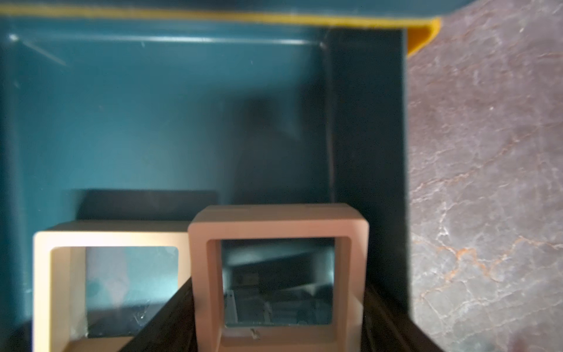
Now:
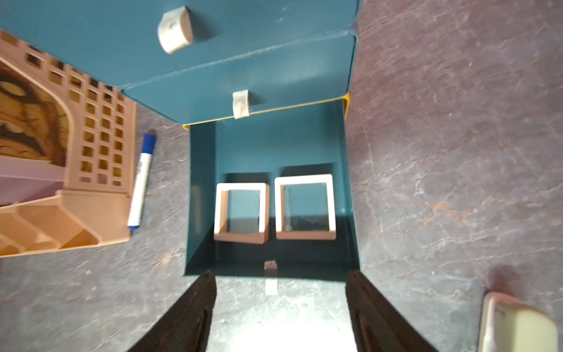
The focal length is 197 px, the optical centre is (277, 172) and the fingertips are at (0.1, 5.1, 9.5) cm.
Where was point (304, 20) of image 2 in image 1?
out of view
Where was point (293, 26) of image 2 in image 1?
out of view
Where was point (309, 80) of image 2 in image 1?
out of view
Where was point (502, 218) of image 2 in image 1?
[529, 266]
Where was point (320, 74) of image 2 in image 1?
out of view
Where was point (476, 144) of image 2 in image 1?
[515, 159]
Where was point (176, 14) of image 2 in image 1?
out of view
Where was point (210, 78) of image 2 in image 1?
out of view
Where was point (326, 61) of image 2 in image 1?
out of view
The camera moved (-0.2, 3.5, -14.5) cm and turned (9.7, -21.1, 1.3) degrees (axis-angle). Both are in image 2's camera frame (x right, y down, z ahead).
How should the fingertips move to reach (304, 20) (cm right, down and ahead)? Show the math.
Same point in image 1: out of view, so can't triangulate
Depth ~ 10.6 cm
Right of the camera ~ 1.5 cm
Down from the camera ~ -7.6 cm
Offset = (right, down, depth) - fingertips = (1.5, -7.6, 10.6) - (0.1, 5.1, 9.5) = (1.4, -12.7, 1.1) cm
Between the fingers? no
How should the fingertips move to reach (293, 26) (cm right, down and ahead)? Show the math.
Same point in image 1: out of view, so can't triangulate
Depth ~ 10.9 cm
Right of the camera ~ 0.9 cm
Down from the camera ~ -7.6 cm
Offset = (right, down, depth) - fingertips = (0.9, -7.6, 10.9) - (0.1, 5.1, 9.5) = (0.8, -12.7, 1.4) cm
Between the fingers? no
